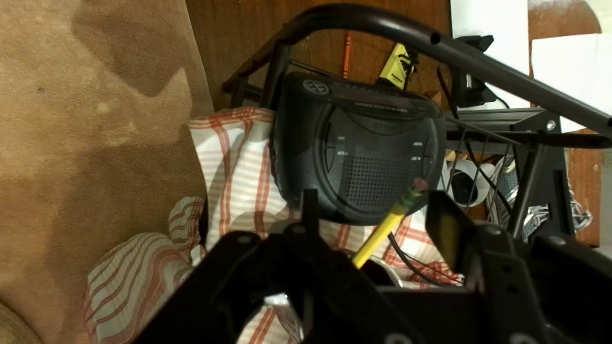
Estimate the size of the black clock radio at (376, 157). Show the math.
True size ≈ 13.4 cm
Edge pixels: (270, 137), (441, 170)
Apparent size = √((441 - 270)² + (170 - 137)²) = 174 px
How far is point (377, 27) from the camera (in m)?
0.196
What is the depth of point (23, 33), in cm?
45.1
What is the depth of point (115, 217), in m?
0.517
